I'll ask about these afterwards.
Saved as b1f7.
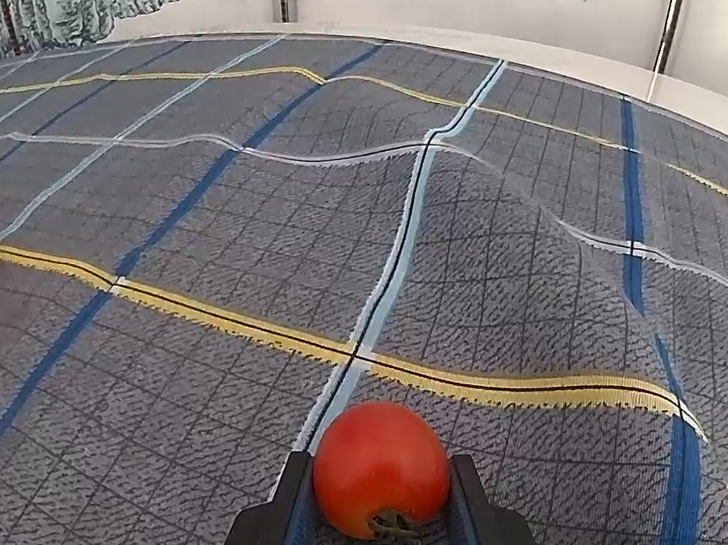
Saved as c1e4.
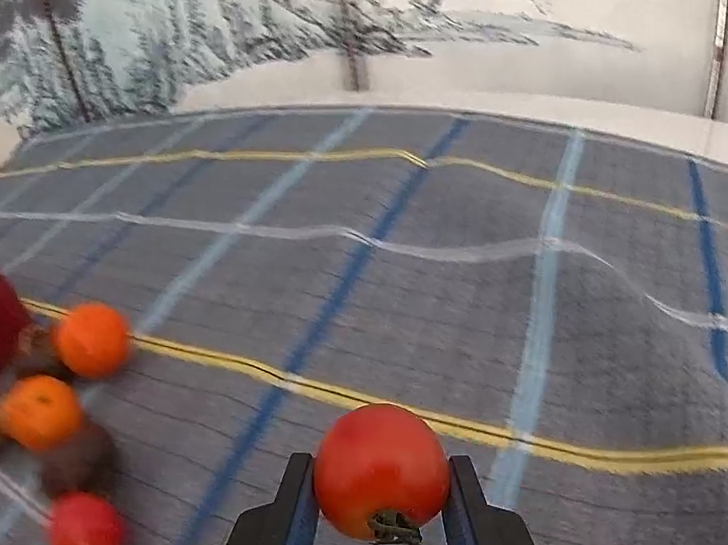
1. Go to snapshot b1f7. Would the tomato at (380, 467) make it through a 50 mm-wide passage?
Yes.
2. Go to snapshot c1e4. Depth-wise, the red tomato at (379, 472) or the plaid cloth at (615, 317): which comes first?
red tomato
